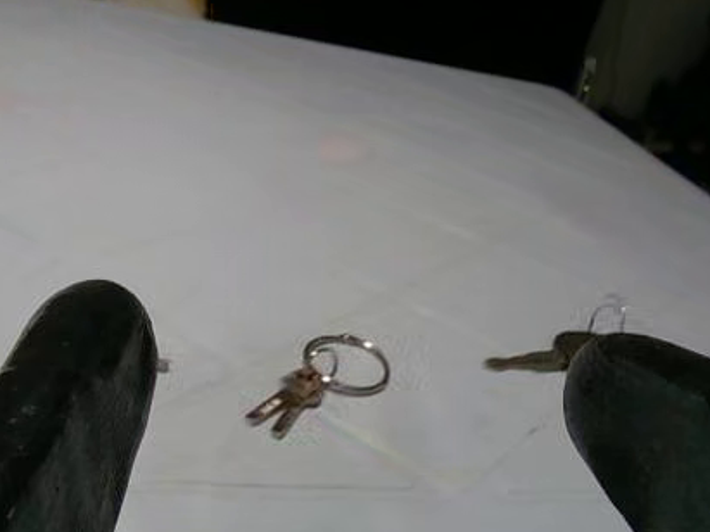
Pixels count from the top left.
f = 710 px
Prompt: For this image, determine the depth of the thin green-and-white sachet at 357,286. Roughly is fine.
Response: Not found

Prompt: Camera distance of the ringed keys at 325,377? Roughly is fine.
Response: About 318 mm

